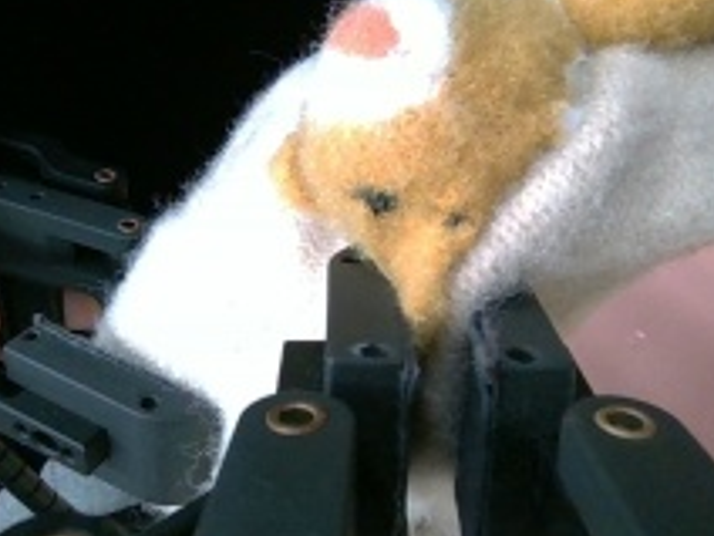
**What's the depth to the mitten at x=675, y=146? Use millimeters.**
Roughly 92 millimeters.

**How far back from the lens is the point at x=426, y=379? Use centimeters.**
9.4 centimeters, roughly.

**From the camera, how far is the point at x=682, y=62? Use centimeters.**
Estimated at 9.3 centimeters.

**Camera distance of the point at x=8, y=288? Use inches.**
The depth is 7.2 inches.

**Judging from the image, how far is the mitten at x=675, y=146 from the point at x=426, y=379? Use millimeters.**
roughly 43 millimeters

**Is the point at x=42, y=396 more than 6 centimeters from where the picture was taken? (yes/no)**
yes

